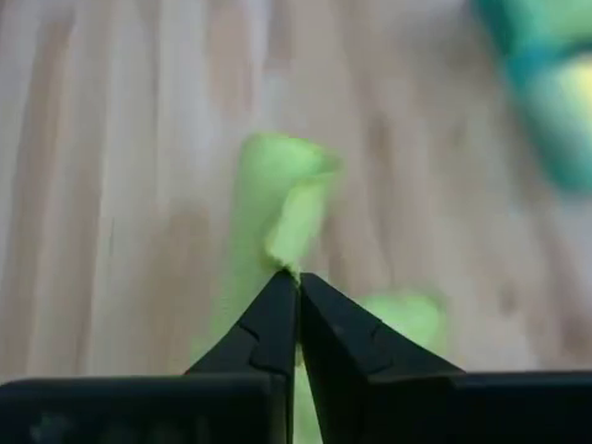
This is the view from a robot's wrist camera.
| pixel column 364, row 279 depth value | 302 millimetres |
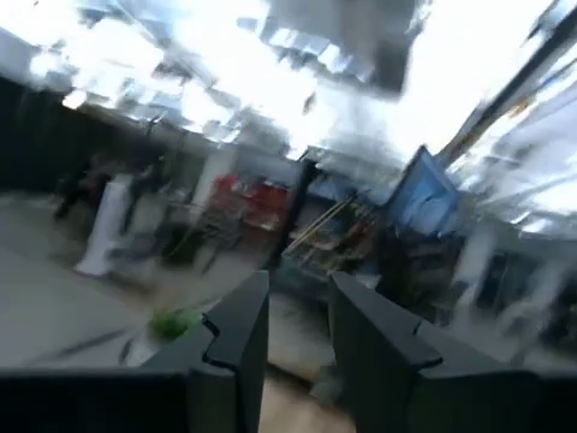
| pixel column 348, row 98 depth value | 3270 millimetres |
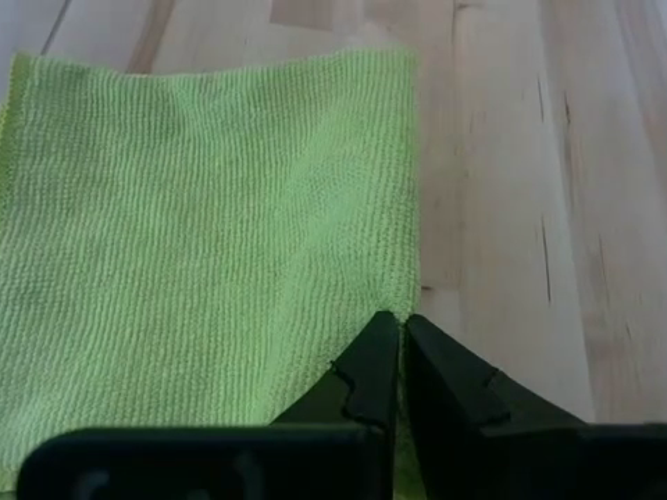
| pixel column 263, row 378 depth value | 130 millimetres |
